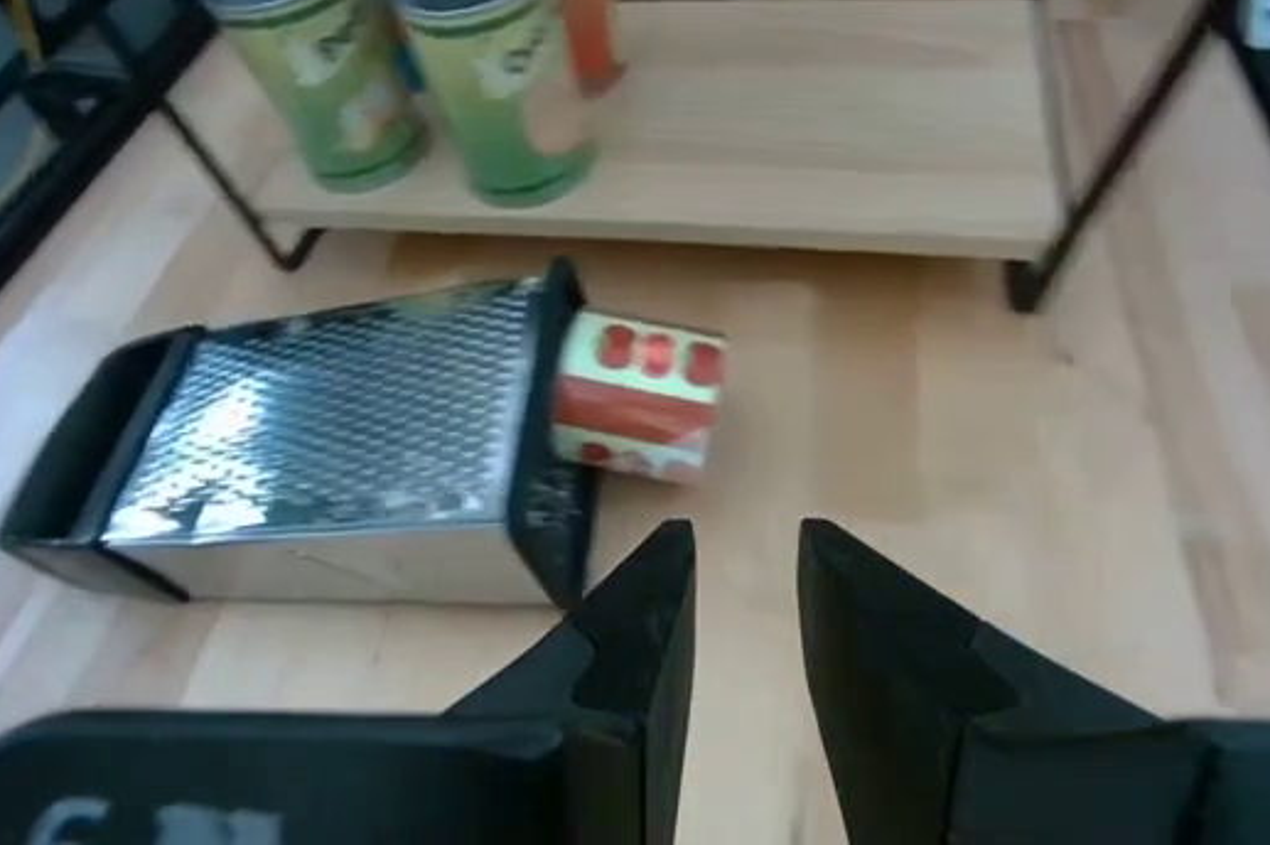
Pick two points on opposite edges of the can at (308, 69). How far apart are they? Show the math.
Actual size ≈ 6.0 cm
Edge pixels: (269, 94), (379, 25)
Size in the image = √((379 − 269)² + (94 − 25)²) = 130 px
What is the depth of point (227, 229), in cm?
48.0
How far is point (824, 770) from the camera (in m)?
0.27
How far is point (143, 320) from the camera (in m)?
0.44
